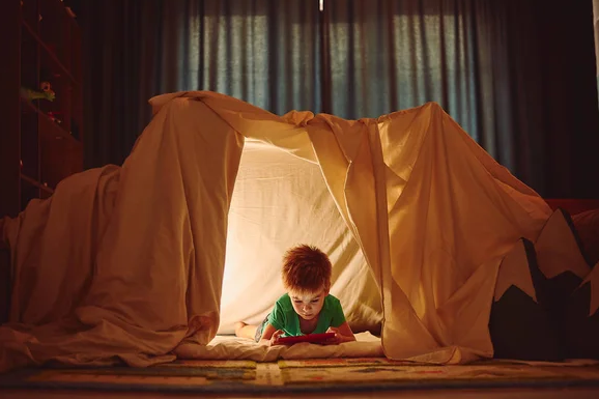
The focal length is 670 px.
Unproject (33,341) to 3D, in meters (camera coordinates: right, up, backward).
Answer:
(-0.70, -0.37, -1.76)

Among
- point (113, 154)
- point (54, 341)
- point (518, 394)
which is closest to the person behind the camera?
point (518, 394)

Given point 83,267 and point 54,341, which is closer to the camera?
point 54,341

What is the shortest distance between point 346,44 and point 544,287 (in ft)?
9.50

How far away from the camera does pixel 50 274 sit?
2109 mm

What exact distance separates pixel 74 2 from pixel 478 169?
320 centimetres

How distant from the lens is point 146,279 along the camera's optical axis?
1.97 metres

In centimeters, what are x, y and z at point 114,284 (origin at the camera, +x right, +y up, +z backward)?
(-54, -25, -196)

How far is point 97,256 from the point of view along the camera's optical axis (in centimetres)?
204

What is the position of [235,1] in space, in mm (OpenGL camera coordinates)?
(-424, 1318, -4434)

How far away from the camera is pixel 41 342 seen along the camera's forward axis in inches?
70.0

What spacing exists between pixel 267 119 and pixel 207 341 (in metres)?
0.74

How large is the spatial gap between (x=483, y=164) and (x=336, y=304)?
71cm

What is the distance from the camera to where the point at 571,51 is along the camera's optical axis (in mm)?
4497

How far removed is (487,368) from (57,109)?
2.98 meters

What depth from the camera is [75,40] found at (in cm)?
407

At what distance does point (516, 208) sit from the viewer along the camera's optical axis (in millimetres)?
2183

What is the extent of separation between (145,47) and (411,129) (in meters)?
2.67

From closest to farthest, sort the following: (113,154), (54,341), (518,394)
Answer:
(518,394) → (54,341) → (113,154)

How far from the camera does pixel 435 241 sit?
2104mm

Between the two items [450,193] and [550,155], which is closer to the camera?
[450,193]

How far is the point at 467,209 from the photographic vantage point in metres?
2.16

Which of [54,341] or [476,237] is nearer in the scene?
[54,341]
